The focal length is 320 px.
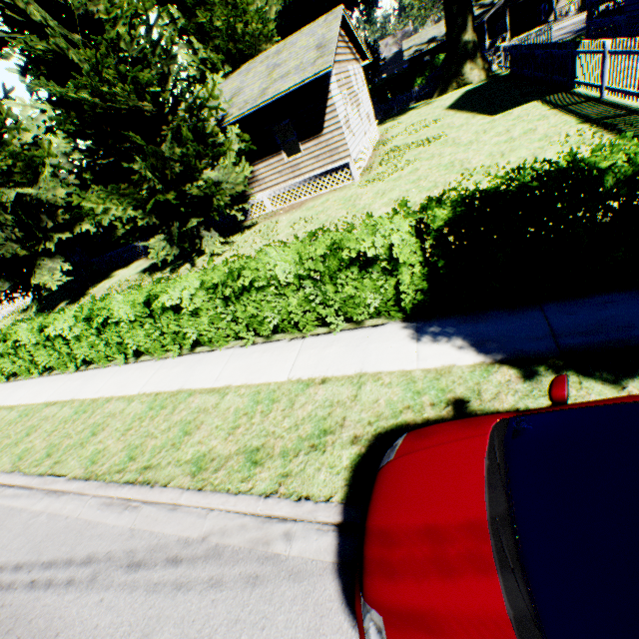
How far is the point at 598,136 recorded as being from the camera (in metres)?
8.77

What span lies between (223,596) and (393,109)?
36.5m

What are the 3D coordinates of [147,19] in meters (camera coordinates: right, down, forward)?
(-5.82, -10.13, 10.79)

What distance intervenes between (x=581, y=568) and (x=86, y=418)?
877 centimetres

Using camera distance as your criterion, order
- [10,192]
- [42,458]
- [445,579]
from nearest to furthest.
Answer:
1. [445,579]
2. [42,458]
3. [10,192]

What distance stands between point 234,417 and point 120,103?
12.4 m

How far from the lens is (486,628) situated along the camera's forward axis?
176cm

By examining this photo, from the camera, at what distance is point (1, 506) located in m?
6.13

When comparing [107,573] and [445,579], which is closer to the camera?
[445,579]

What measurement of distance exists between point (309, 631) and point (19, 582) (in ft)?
15.1

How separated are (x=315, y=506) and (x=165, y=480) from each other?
2.61 meters

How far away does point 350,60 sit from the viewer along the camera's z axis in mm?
18078

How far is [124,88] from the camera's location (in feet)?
36.4

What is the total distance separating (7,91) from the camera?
16312 mm

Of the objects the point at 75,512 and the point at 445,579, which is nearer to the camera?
the point at 445,579

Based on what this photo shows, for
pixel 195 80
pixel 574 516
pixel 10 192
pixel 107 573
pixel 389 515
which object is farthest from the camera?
pixel 195 80

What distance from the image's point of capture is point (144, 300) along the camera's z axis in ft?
22.8

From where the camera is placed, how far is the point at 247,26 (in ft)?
57.2

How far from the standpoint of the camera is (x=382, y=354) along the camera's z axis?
518 cm

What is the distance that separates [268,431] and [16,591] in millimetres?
4060

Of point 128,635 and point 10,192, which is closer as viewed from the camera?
point 128,635

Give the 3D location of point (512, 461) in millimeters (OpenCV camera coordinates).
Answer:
(1379, 1016, 2281)

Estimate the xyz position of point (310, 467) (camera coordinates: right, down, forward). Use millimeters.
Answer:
(-121, 1889, 4070)
